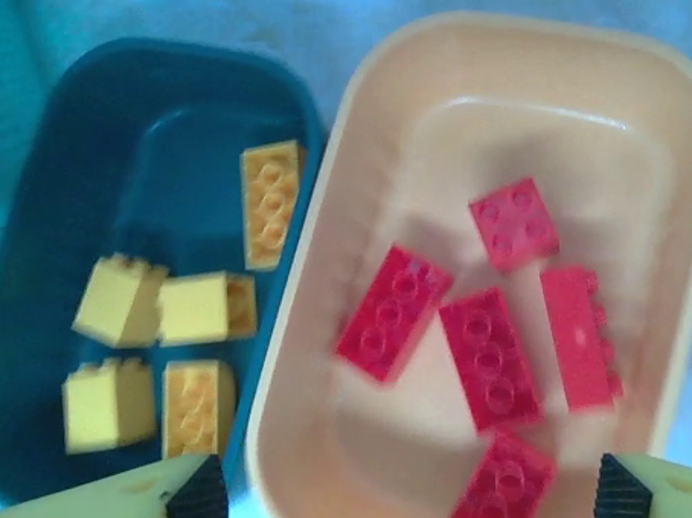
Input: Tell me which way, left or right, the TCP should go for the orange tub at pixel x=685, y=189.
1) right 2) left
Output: 1
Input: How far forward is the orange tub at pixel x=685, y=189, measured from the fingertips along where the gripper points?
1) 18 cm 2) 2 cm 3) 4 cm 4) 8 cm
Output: 1
